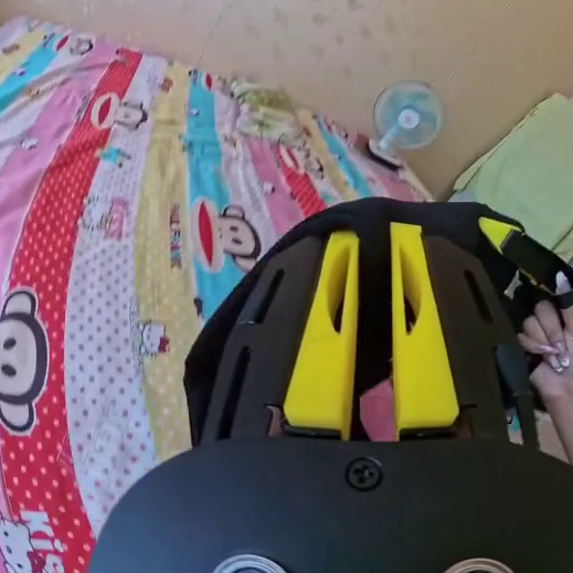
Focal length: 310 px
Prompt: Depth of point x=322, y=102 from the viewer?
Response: Approx. 4.6 feet

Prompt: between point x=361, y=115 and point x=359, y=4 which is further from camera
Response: Point x=361, y=115

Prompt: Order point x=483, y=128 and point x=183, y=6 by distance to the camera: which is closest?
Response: Point x=183, y=6

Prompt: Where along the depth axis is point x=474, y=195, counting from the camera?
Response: Approx. 6.2 feet

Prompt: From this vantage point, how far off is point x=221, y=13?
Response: Approx. 3.2 feet

